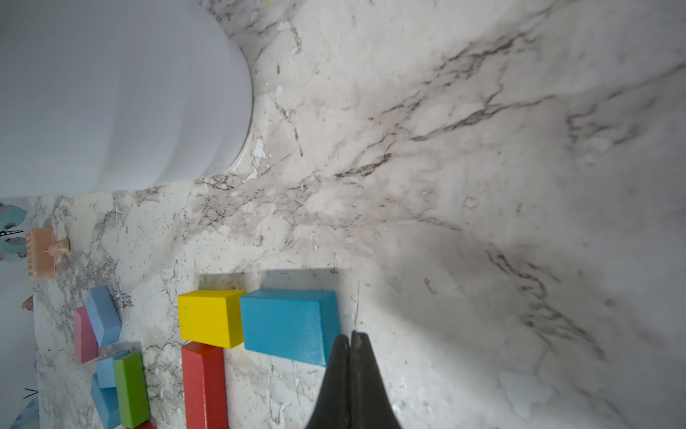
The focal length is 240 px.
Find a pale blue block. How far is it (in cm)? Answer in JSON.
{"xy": [105, 364], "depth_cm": 26.1}
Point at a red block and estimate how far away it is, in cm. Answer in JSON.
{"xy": [201, 356], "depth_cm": 16.3}
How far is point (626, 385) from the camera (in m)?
0.073
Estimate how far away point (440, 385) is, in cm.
10.0
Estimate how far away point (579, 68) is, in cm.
7.7
